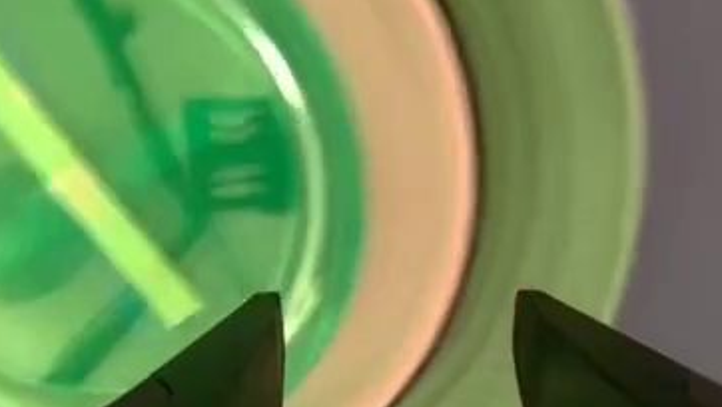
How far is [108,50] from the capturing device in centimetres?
16.7

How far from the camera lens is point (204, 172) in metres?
0.175

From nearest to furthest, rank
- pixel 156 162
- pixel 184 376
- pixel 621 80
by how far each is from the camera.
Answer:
pixel 184 376 < pixel 621 80 < pixel 156 162

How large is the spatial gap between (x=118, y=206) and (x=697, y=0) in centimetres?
17.0

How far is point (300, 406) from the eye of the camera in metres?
0.179

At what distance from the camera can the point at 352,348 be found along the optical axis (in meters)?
0.175

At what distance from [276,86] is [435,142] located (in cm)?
4.4

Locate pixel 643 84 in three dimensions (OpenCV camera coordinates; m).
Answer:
(0.080, -0.034, 0.187)

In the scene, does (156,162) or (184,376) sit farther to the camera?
(156,162)

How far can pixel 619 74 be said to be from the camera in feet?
0.502

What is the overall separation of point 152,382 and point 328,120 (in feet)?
0.345

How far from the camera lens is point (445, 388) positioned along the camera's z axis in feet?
0.585

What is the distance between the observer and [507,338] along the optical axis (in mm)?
171

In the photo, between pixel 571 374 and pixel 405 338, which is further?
pixel 405 338

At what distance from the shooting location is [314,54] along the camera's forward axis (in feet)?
0.533

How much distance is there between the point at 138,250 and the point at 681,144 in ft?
0.525

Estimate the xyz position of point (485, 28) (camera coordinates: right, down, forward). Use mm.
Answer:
(30, -42, 157)

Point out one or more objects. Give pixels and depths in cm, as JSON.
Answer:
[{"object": "small translucent green plate", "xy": [144, 128], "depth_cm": 17.3}]
